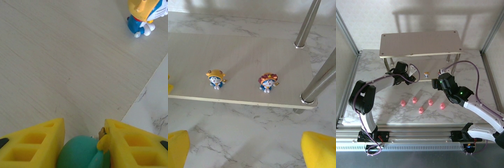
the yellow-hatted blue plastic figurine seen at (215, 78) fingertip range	7.7 inches
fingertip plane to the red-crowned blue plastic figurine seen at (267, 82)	6.9 inches
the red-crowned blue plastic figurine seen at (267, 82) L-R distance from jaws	right 1.7 inches
